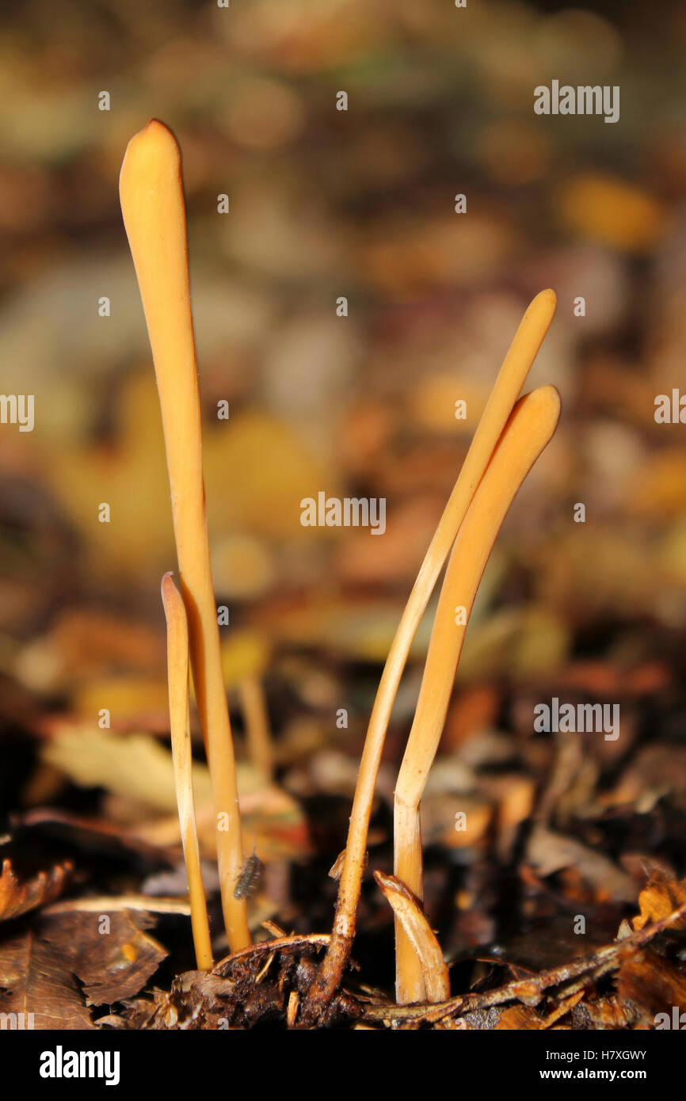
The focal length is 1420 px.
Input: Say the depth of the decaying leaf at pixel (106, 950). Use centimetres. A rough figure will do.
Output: About 18 cm.
